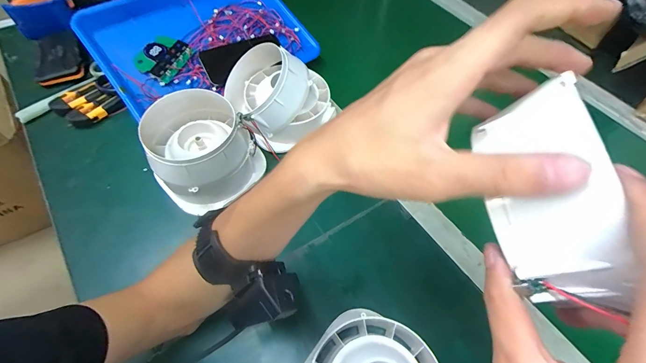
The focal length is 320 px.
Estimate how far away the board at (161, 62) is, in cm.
53.1
